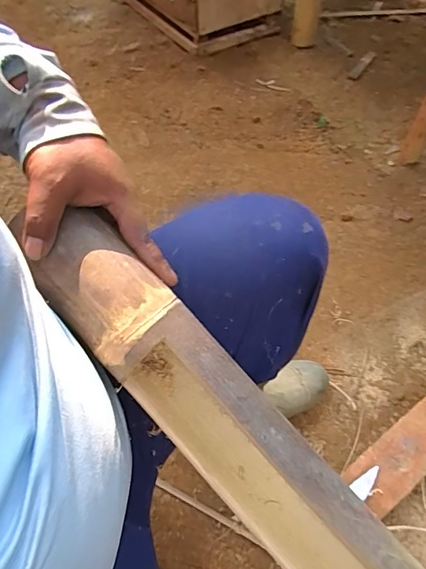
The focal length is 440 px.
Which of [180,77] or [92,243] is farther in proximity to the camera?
[180,77]

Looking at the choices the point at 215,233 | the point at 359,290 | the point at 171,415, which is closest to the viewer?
the point at 171,415

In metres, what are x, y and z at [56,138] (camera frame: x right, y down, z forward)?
(-0.118, -0.109, 0.331)

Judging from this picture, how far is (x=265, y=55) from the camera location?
1.49 metres

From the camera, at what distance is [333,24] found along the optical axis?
164.9 cm

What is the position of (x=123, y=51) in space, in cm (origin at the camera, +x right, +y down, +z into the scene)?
(-30.6, -78.8, 151.0)

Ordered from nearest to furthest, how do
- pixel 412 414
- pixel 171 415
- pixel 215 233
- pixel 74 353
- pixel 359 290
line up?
pixel 74 353, pixel 171 415, pixel 215 233, pixel 412 414, pixel 359 290

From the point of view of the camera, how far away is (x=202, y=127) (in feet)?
4.35

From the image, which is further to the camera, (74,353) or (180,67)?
(180,67)

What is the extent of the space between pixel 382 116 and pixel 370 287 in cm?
64.6

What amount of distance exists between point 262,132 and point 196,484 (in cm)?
98.0

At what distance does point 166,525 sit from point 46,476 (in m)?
0.54

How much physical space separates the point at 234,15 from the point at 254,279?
4.679ft

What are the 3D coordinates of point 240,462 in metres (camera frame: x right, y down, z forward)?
(0.024, 0.158, 0.381)

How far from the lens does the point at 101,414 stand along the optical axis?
319mm

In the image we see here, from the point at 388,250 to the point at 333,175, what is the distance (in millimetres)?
253

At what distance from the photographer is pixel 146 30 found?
159.6 cm

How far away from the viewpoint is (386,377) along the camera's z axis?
84.6 cm

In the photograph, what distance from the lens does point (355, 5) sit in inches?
66.76

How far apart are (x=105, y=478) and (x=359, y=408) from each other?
0.62 meters

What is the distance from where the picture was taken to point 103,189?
343 mm

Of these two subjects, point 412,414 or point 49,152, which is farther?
point 412,414

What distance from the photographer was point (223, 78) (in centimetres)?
146.3
